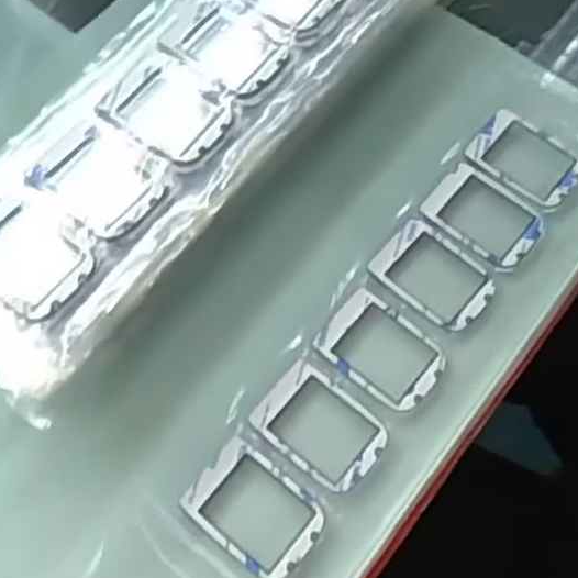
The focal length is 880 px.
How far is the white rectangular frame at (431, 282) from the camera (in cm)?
39.0
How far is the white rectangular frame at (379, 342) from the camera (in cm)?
37.3
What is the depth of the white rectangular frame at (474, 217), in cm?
40.4
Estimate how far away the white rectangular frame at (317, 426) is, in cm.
35.6
